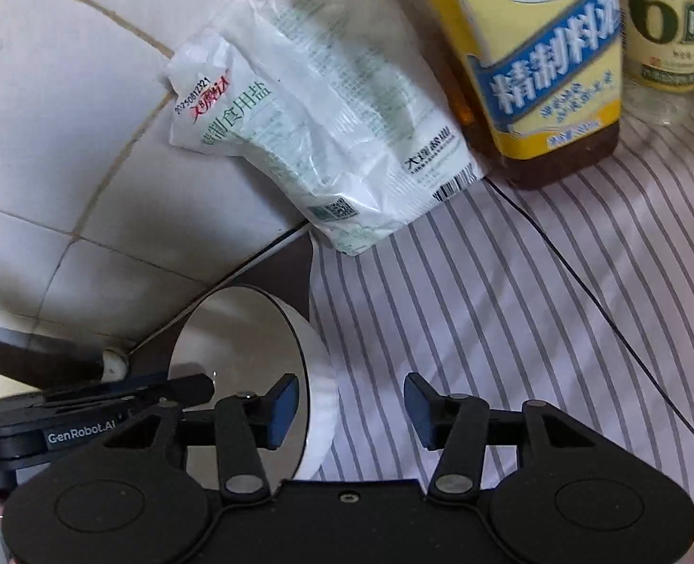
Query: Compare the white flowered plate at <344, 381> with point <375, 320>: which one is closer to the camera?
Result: can't see any white flowered plate
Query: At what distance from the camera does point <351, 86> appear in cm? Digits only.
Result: 13.5
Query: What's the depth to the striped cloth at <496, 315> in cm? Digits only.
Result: 15.1
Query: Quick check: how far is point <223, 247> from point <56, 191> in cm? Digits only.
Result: 12.6
